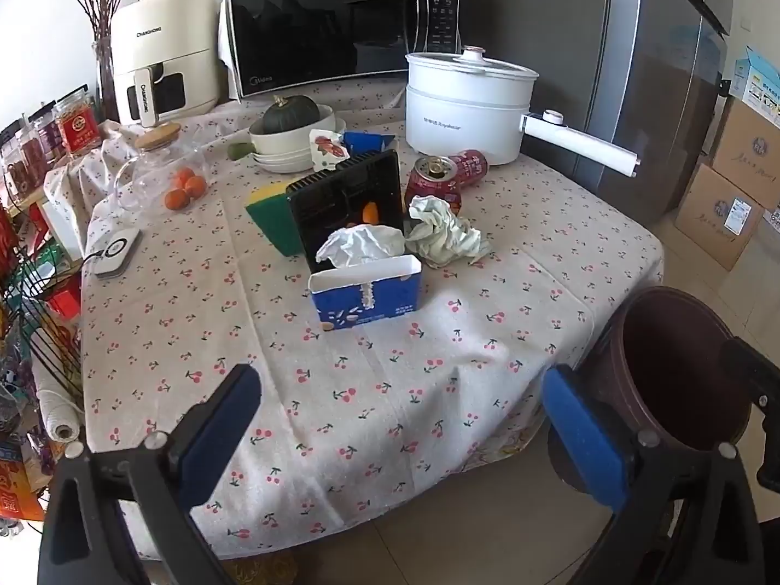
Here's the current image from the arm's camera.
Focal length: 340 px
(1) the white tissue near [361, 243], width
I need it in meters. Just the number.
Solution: 0.032
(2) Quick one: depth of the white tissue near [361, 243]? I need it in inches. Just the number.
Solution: 10.8
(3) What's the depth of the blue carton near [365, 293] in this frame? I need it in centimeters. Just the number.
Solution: 27.9
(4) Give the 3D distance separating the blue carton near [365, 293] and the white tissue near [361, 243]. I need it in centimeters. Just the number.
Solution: 4.1
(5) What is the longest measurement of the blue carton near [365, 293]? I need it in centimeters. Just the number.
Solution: 9.2
